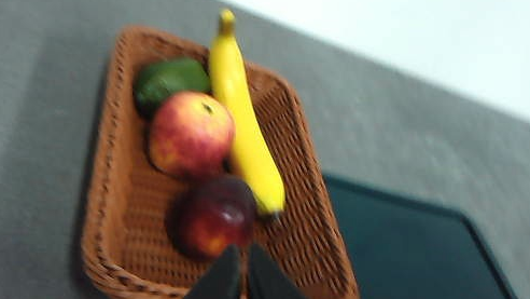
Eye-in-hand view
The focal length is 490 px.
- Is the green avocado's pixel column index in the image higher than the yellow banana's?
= no
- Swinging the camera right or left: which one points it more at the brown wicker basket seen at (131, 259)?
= left
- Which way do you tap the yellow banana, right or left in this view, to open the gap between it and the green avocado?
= right
